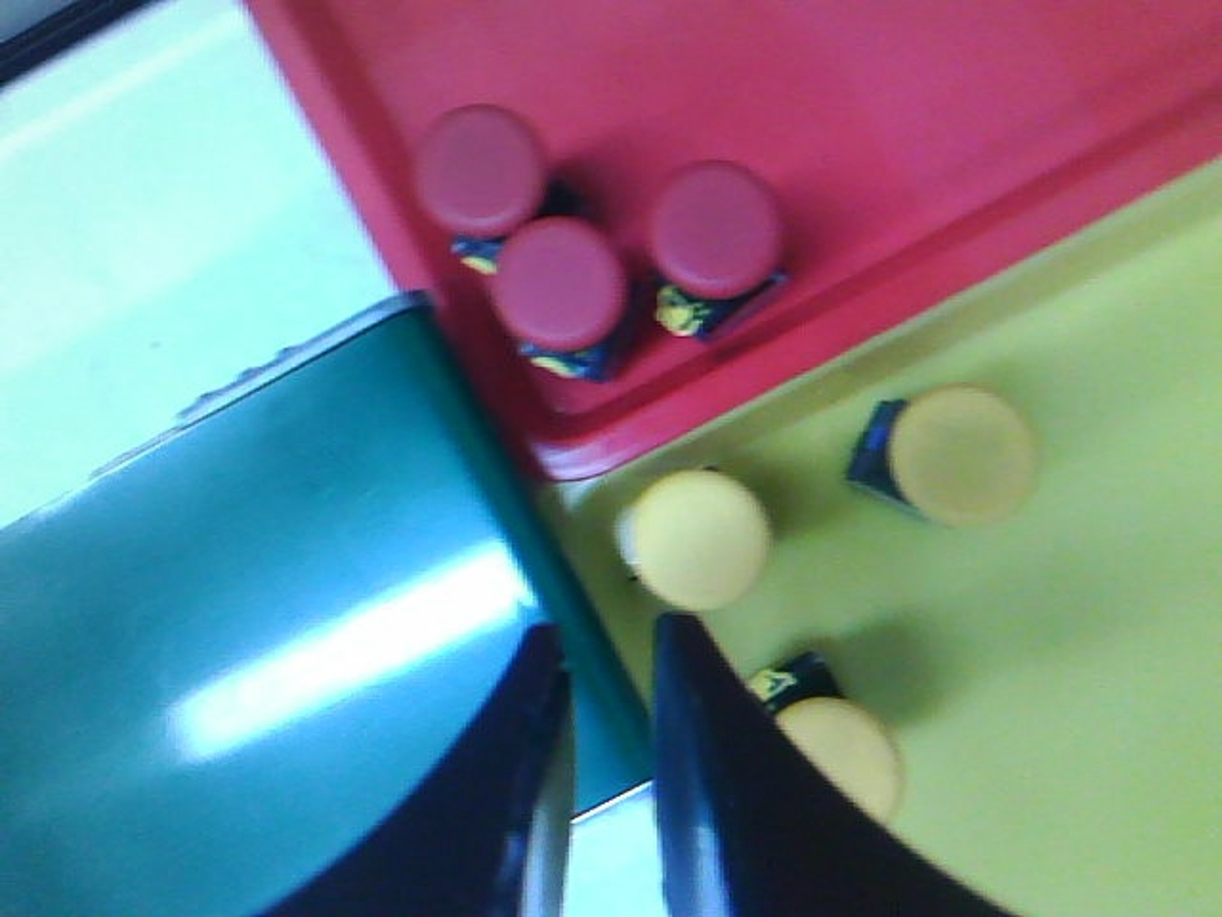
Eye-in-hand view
Q1. the depth at the red tray? I need it in inches.
A1. 12.9 inches

Q2. What width must the gripper clear to close on the yellow button at pixel x=961, y=447? I need it in inches.
A2. 1.5 inches

Q3. Let's figure out how wide the red button at pixel x=482, y=163 is. I need it in inches.
A3. 1.4 inches

